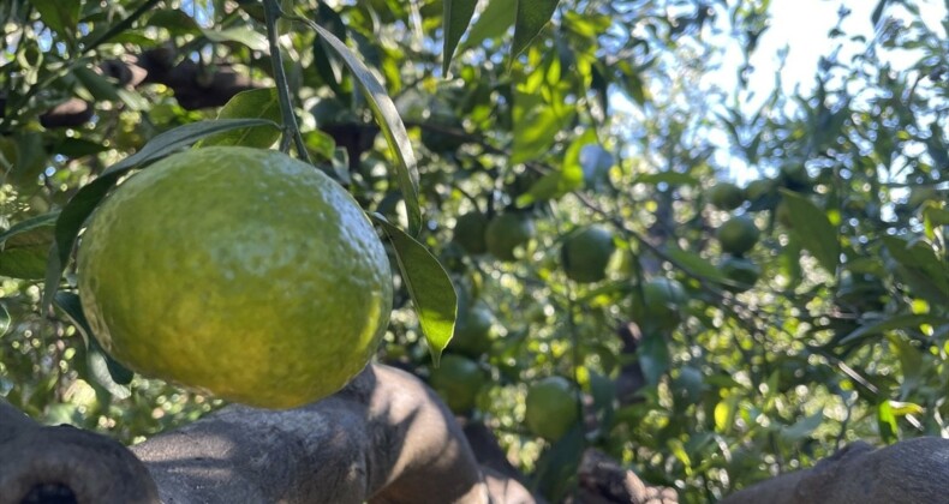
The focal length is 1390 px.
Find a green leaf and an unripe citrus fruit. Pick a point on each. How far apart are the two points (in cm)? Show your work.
Green leaf: pixel (111, 177), depth ≈ 29.3 cm
Unripe citrus fruit: pixel (237, 276), depth ≈ 28.9 cm
Gap in the image plane ≈ 3.5 cm
Depth gap = 29.3 - 28.9 = 0.4 cm
Straight-line distance = sqrt(gap in the image plane^2 + depth gap^2) = sqrt(3.5^2 + 0.4^2) = 3.5 cm
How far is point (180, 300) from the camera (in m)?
0.289
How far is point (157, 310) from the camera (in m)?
0.290
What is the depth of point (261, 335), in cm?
29.2
